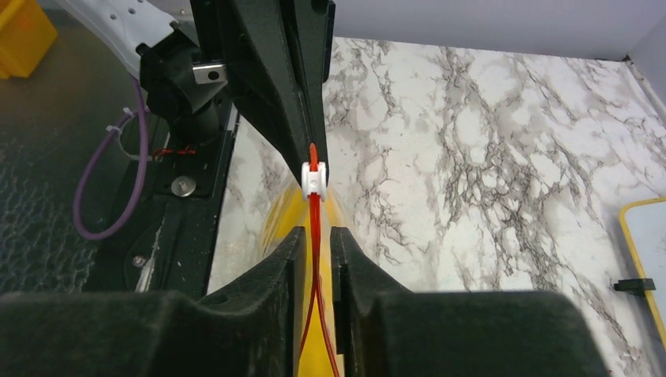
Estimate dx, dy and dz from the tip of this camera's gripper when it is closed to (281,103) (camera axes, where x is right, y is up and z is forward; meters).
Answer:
(-0.017, 0.057, -0.001)

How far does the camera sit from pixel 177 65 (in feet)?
1.123

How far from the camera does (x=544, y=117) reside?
1.813 ft

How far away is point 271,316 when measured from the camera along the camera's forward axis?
6.4cm

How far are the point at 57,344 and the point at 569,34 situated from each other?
0.843 metres

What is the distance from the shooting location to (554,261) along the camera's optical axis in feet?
1.388

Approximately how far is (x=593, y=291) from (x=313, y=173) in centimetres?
43.1

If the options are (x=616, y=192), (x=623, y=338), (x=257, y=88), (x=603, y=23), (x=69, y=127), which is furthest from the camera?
(x=603, y=23)

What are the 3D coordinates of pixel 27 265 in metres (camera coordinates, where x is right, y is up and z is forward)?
(-0.330, -0.080, 0.360)

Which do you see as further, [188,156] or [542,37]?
[542,37]

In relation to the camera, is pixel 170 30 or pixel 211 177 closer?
pixel 170 30

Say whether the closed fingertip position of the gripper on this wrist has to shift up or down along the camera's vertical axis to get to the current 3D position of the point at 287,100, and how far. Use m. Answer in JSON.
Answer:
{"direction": "up", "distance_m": 0.057}

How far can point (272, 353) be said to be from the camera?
6.5cm

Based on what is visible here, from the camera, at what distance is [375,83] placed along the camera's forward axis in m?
0.554

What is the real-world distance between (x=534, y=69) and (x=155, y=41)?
0.612 meters

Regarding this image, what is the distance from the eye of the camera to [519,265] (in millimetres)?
415

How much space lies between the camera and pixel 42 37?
50.8cm

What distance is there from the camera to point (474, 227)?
437 mm

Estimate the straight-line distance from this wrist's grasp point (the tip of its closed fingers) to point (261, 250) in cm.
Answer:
25.7

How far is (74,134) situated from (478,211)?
0.547 m

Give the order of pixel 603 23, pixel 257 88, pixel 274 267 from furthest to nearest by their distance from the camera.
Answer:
pixel 603 23 → pixel 257 88 → pixel 274 267

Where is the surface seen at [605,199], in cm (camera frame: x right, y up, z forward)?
(38.5, -1.3, 47.9)

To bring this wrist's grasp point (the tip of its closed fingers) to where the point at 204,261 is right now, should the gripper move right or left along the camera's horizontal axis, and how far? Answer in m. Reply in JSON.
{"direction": "left", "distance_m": 0.141}

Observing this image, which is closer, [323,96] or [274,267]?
[274,267]

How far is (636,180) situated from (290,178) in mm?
512

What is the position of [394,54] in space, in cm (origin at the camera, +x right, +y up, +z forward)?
(10.4, 23.9, 59.5)

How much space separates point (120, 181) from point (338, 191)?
0.893 ft
